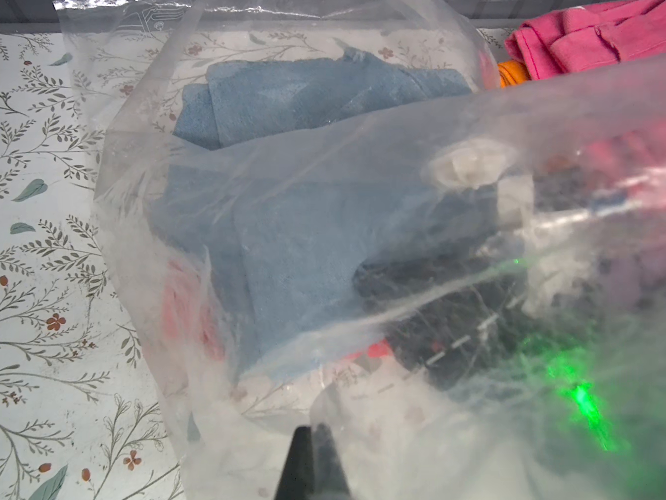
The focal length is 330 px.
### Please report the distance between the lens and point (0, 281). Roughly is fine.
It's roughly 27 centimeters from the lens.

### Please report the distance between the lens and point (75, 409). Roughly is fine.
It's roughly 24 centimeters from the lens.

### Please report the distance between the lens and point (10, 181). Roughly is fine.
It's roughly 31 centimeters from the lens.

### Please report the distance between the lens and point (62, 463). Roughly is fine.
It's roughly 23 centimeters from the lens.

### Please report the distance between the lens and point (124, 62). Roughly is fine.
It's roughly 38 centimeters from the lens.

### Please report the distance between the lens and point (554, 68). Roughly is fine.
It's roughly 36 centimeters from the lens.

